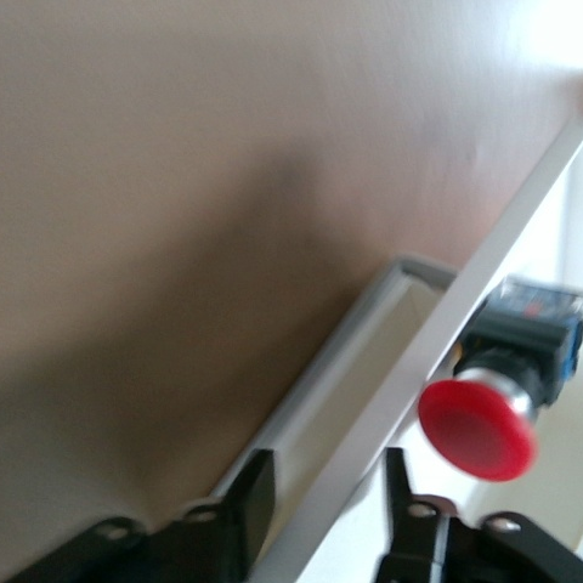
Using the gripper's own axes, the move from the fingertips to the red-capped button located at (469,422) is 4.3 cm to the right, 2.7 cm up and 2.2 cm back.
